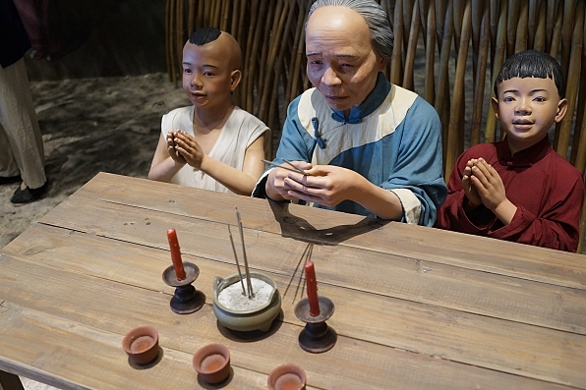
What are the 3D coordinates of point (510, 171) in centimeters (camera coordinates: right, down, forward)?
(70, -8, 195)

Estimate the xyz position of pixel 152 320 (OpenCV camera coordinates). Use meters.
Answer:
(-0.34, 0.31, 1.49)

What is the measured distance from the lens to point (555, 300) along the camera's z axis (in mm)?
1454

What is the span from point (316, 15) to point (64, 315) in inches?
41.4

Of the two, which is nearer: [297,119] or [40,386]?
[297,119]

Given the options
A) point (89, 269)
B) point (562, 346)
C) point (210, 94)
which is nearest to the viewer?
point (562, 346)

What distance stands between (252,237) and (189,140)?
0.48 m

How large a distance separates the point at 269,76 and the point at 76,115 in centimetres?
210

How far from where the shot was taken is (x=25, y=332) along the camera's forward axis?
4.94 ft

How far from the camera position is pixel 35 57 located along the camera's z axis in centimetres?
529

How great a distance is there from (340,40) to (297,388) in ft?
3.05

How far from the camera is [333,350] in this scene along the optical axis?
137 centimetres

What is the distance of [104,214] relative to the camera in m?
1.95

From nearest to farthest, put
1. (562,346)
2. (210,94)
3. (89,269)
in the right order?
(562,346) < (89,269) < (210,94)

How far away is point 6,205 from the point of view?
12.1ft

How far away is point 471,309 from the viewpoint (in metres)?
1.44

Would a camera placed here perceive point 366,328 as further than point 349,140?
No

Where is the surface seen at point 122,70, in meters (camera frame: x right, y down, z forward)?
(-1.47, -1.08, 5.30)

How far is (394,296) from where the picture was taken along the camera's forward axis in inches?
59.4

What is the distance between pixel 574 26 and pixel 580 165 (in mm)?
604

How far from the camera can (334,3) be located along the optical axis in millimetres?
1730

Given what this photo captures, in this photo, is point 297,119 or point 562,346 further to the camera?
point 297,119

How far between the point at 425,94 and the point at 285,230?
128 cm
